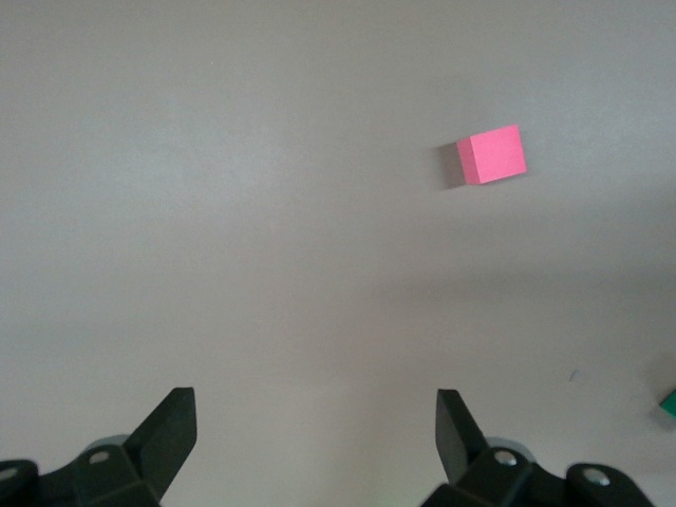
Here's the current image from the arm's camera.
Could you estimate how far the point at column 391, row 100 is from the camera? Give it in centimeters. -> ~54.7 cm
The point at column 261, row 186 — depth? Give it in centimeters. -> ~56.8 cm
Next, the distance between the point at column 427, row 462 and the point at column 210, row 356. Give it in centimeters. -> ~37.4 cm
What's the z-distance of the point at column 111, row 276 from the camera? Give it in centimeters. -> ~59.1 cm
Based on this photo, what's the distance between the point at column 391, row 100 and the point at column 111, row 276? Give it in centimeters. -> ~46.8 cm
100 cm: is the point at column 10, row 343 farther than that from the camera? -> no
